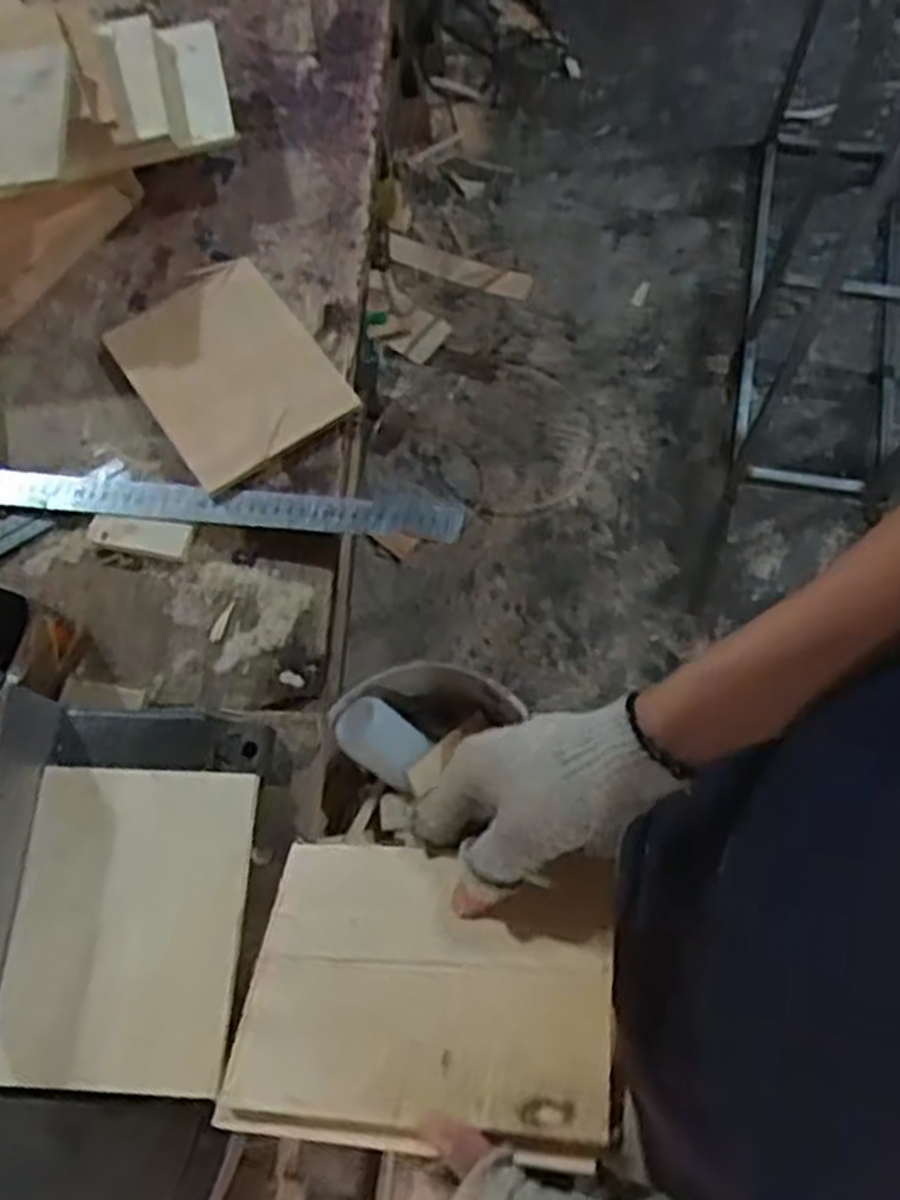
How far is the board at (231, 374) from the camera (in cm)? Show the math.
Edges: (180, 289), (289, 451)
Physical size: about 15.3 cm
Apparent size = sqrt((289 - 180)^2 + (451 - 289)^2) = 195 px
Focal length: about 960 px
Depth = focal length * physical size / apparent size = 960 * 15.3 / 195 = 75.3 cm
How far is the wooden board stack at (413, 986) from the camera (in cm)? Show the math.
Edges: (238, 1021), (612, 1021)
Physical size: about 18.6 cm
Apparent size = 612 - 238 = 374 px
Depth = focal length * physical size / apparent size = 960 * 18.6 / 374 = 47.7 cm
